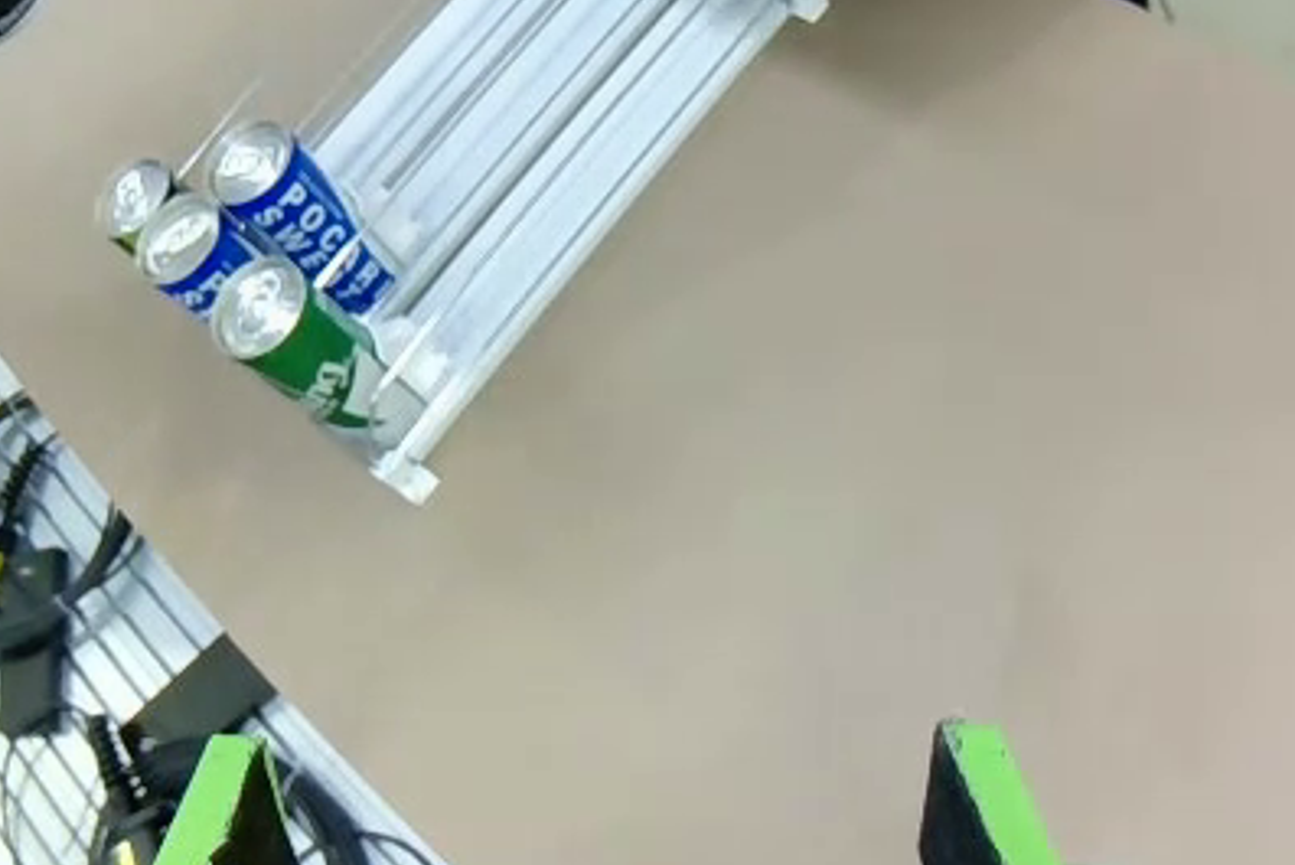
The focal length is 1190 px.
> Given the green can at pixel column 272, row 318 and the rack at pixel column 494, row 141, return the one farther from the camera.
the rack
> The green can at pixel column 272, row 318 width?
4.6 cm
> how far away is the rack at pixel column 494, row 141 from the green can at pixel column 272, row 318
23.0 cm
